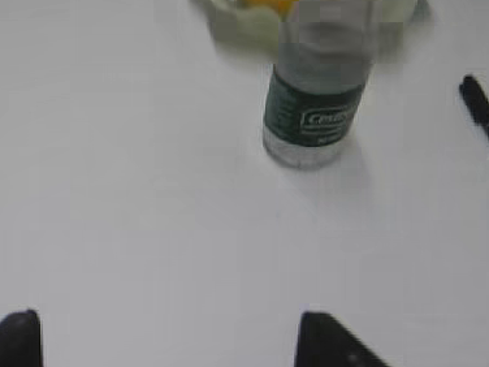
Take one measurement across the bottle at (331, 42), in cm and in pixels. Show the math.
Physical size ≈ 5.6 cm
Endpoints: (282, 32), (373, 51)
Apparent size = √((373 - 282)² + (51 - 32)²) = 93 px
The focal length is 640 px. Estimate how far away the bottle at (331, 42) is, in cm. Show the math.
Depth = focal length × physical size / apparent size = 640 × 5.6 / 93 = 38.5 cm
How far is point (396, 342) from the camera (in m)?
0.38
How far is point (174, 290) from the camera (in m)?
0.40
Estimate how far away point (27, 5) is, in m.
0.57
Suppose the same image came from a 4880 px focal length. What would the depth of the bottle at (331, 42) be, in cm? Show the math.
Depth = focal length × physical size / apparent size = 4880 × 5.6 / 93 = 293.8 cm
